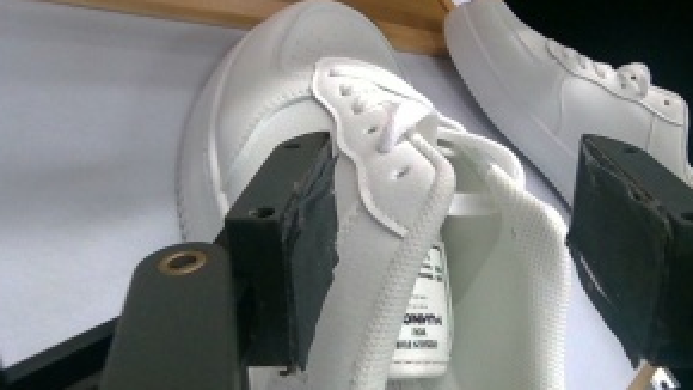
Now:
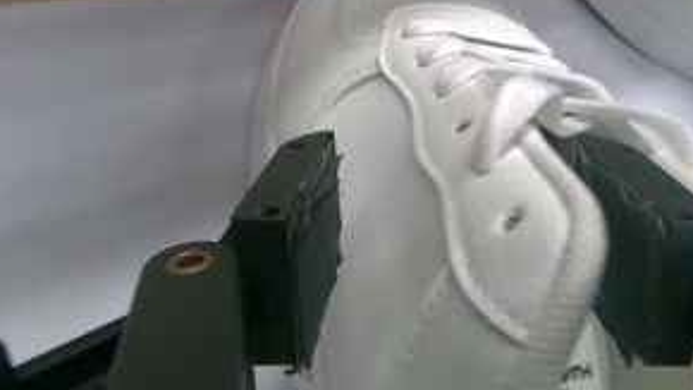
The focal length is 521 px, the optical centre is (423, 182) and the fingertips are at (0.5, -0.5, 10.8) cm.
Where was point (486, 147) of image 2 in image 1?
[386, 139]
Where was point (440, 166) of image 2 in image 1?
[355, 150]
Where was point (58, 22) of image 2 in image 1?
[22, 17]
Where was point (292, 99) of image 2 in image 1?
[236, 108]
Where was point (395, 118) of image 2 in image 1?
[321, 125]
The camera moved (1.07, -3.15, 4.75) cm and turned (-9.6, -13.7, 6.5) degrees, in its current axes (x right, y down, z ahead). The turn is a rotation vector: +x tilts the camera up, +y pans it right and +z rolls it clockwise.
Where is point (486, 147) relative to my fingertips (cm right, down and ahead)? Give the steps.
In image 1: (386, 139)
Lens distortion: small
Corrected for the turn = (386, 139) rotated by (9.6, 13.7, -6.5) degrees = (502, 45)
Disparity in y = 45 - 147 = -102 px
Pixels from centre = 45 - 182 = -137 px
Depth = (focal length · move down - pixels from centre · move ahead) / disparity = (521 · (-3.15) - (-137) · 4.75) / (-102) = (-1641.15 - (-650.75)) / (-102) = -990.4 / (-102) = 9.7 cm
Right of the camera = (x - centre x) · depth / focal length = (486 - 423) · 9.7 / 521 = 1.2 cm
Down from the camera = (y - centre y) · depth / focal length = (147 - 182) · 9.7 / 521 = -0.7 cm
Offset = (right, down, depth) - fingertips = (1.2, -0.7, 9.7) - (0.5, -0.5, 10.8) = (0.7, -0.2, -1.1) cm
Between the fingers? yes
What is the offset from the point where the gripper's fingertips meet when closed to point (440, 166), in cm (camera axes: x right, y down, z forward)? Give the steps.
In image 1: (355, 150)
Lens distortion: small
Corrected for the turn = (355, 150) rotated by (9.6, 13.7, -6.5) degrees = (472, 62)
Disparity in y = 62 - 166 = -104 px
Pixels from centre = 62 - 182 = -120 px
Depth = (focal length · move down - pixels from centre · move ahead) / disparity = (521 · (-3.15) - (-120) · 4.75) / (-104) = (-1641.15 - (-570)) / (-104) = -1071.15 / (-104) = 10.3 cm
Right of the camera = (x - centre x) · depth / focal length = (440 - 423) · 10.3 / 521 = 0.3 cm
Down from the camera = (y - centre y) · depth / focal length = (166 - 182) · 10.3 / 521 = -0.3 cm
Offset = (right, down, depth) - fingertips = (0.3, -0.3, 10.3) - (0.5, -0.5, 10.8) = (-0.2, 0.2, -0.5) cm
Between the fingers? yes
